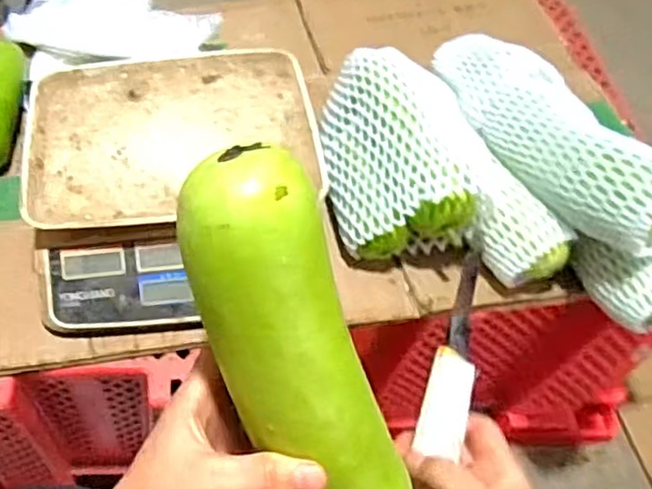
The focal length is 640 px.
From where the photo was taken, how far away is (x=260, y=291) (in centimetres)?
30.1

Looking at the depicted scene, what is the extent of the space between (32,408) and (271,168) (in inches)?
16.63

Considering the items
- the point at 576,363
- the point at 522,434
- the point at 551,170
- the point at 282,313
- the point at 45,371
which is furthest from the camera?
the point at 522,434

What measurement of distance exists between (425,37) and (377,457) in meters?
0.606

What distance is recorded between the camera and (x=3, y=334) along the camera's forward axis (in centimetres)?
54.6

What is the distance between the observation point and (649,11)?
1.376 m

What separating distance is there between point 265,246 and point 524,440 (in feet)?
2.180

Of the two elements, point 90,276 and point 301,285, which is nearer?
point 301,285

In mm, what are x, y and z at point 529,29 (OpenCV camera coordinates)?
(236, -265, 856)

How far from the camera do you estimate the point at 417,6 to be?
0.871 meters

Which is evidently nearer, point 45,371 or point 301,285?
point 301,285

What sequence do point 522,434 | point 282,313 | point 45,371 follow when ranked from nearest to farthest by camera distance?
point 282,313
point 45,371
point 522,434

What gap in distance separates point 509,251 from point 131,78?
0.401 metres

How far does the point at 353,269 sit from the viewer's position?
2.108 ft

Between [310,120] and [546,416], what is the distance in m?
0.469

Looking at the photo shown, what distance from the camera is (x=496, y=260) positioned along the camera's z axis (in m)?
0.642

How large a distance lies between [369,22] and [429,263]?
0.357 meters

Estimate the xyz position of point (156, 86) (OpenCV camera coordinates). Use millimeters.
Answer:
(-176, -164, 637)

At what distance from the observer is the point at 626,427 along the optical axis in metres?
0.942

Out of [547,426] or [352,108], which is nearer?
[352,108]

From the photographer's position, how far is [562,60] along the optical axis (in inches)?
33.11

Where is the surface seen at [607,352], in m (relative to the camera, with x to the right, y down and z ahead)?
(0.277, 0.110, 0.761)

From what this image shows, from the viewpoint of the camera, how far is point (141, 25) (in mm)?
747
